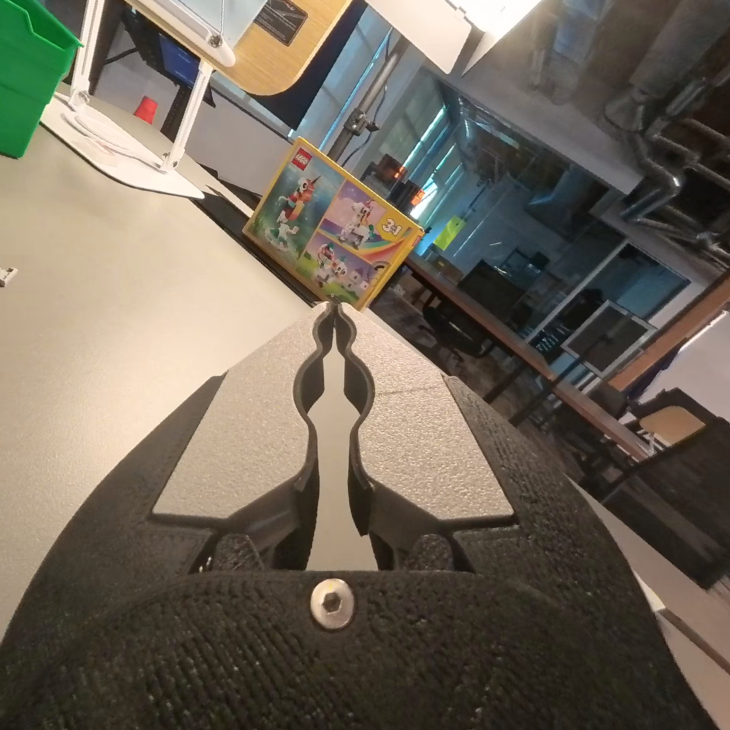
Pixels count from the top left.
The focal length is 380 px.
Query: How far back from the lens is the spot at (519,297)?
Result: 3.035 meters
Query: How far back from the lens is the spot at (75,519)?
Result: 0.063 meters
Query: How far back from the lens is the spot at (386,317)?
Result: 3.942 meters
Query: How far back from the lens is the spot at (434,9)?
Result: 0.562 meters
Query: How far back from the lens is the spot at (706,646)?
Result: 0.397 meters
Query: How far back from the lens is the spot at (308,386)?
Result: 0.101 meters
